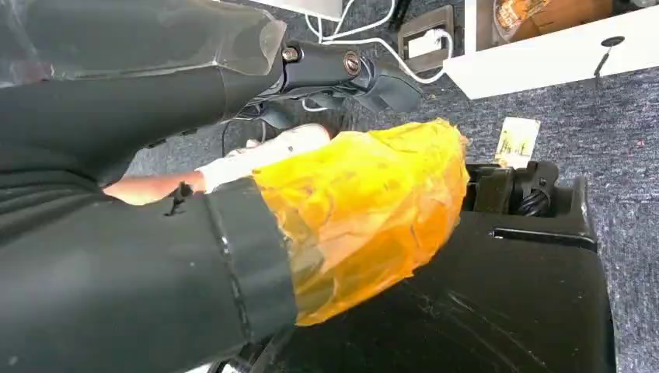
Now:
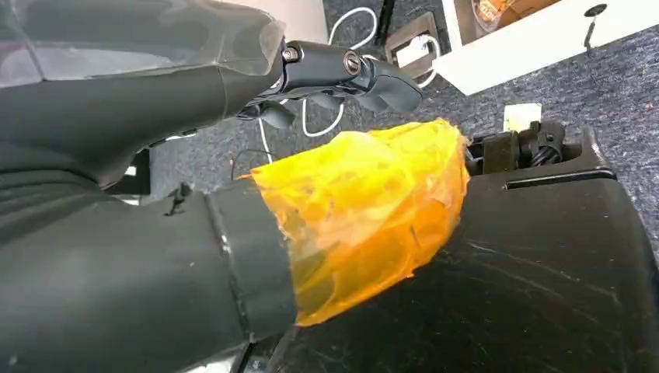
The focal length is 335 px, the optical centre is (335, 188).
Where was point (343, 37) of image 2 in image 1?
[357, 14]
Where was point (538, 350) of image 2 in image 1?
out of view
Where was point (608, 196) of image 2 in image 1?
[586, 272]
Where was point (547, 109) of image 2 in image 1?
[545, 129]
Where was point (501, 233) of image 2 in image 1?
[481, 290]
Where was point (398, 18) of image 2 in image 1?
[417, 5]
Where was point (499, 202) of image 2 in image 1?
[485, 251]
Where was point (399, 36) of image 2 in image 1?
[414, 24]
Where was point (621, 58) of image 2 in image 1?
[625, 91]
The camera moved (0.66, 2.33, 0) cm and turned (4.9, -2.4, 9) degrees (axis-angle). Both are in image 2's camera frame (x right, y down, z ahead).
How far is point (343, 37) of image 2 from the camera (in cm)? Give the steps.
Match in image 1: (357, 14)
Lens distortion: small
Without the rotation = (357, 14) rotated by (-4.9, 2.4, -9) degrees = (346, 46)
Shift in y = 46 - 37 = 9 px, too small to triangulate
Depth by eye: about 89.8 cm
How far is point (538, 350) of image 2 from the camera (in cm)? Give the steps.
Match in image 1: out of view, so can't triangulate
Depth by eye: about 7.5 cm
